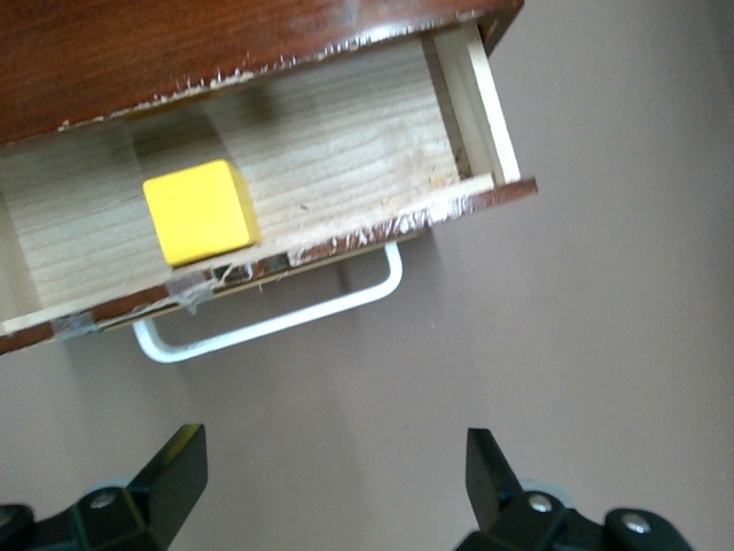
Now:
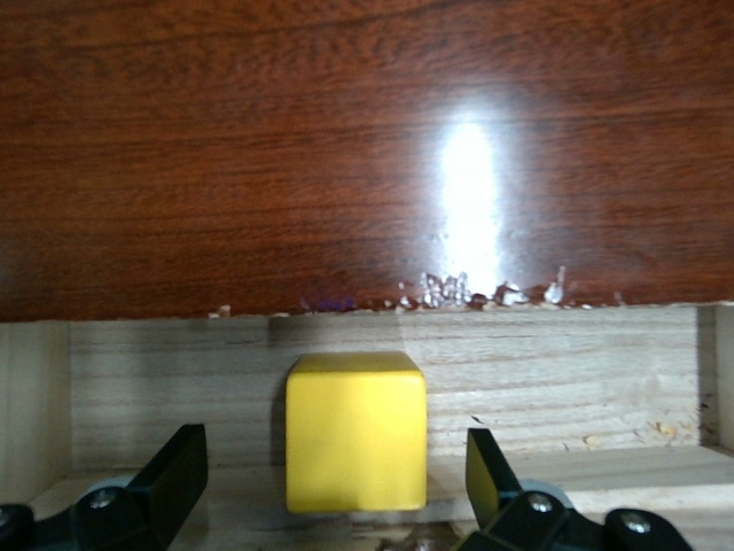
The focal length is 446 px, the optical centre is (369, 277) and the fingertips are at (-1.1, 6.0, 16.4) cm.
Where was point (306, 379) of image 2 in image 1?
[153, 181]
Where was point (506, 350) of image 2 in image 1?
[310, 156]
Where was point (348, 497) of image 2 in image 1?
[201, 244]
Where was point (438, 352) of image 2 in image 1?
[265, 169]
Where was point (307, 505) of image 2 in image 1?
[177, 255]
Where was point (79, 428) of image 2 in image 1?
[35, 266]
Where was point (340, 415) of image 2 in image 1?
[180, 197]
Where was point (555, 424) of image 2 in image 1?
[358, 197]
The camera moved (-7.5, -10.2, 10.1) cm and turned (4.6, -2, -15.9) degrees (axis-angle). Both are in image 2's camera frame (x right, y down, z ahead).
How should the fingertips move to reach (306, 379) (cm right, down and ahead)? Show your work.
In image 1: (153, 181)
Lens distortion: small
With the camera's turn undone = (153, 181) rotated by (-4.6, 2, 15.9) degrees = (204, 167)
Parallax in y = 167 - 379 = -212 px
Pixels from centre = 167 - 277 = -110 px
Depth = (focal length * move down - pixels from centre * move ahead) / parallax = (446 * (-10.2) - (-110) * 10.1) / (-212) = (-4549.2 - (-1111)) / (-212) = -3438.2 / (-212) = 16.2 cm
Right of the camera = (x - centre x) * depth / focal length = (306 - 369) * 16.2 / 446 = -2.3 cm
Down from the camera = (y - centre y) * depth / focal length = (379 - 277) * 16.2 / 446 = 3.7 cm
Offset = (right, down, depth) - fingertips = (-2.3, 3.7, 16.2) - (-1.1, 6.0, 16.4) = (-1.2, -2.3, -0.2) cm
Would closing now pinch that exact spot? no
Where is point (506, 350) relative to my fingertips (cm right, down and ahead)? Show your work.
In image 1: (310, 156)
Lens distortion: small
With the camera's turn undone = (310, 156) rotated by (-4.6, 2, 15.9) degrees = (356, 184)
Parallax in y = 184 - 350 = -166 px
Pixels from centre = 184 - 277 = -93 px
Depth = (focal length * move down - pixels from centre * move ahead) / parallax = (446 * (-10.2) - (-93) * 10.1) / (-166) = (-4549.2 - (-939.3)) / (-166) = -3609.9 / (-166) = 21.7 cm
Right of the camera = (x - centre x) * depth / focal length = (506 - 369) * 21.7 / 446 = 6.7 cm
Down from the camera = (y - centre y) * depth / focal length = (350 - 277) * 21.7 / 446 = 3.6 cm
Offset = (right, down, depth) - fingertips = (6.7, 3.6, 21.7) - (-1.1, 6.0, 16.4) = (7.8, -2.4, 5.3) cm
Would closing now pinch that exact spot? no
